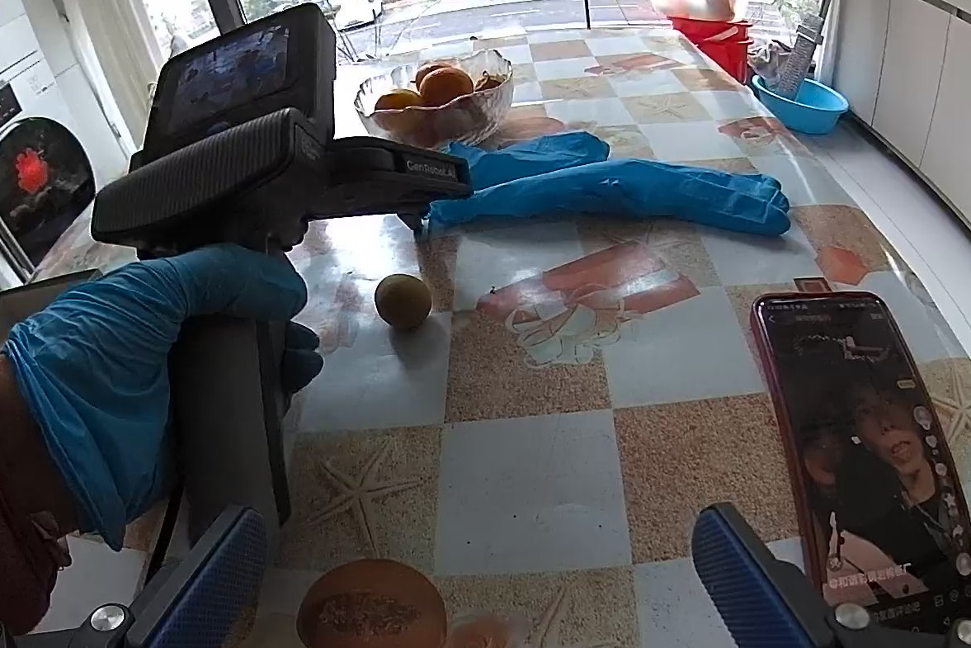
- Suppose a light puff of air blows the yellowish round fruit at 400,297 slightly toward the camera's left. Do the yellowish round fruit at 400,297 and the blue glove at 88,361 end up further apart or closer together?
- closer together
- A sideways reach starts at the blue glove and ends at the yellowish round fruit at 400,297. Which image direction is that, right or left?
- right
- The phone should sit in the middle of the final image. Trimming is not allowed, only adding canvas: which side, left or right?
- right
- Going by the picture, should the phone be shifted left or right to make it less off-centre?
- left
- To bring the camera into contact with one of the yellowish round fruit at 400,297 or the phone, which needs less travel?
- the phone
- Compared with the phone, does the blue glove have more room between it and the photo's top edge?
- no
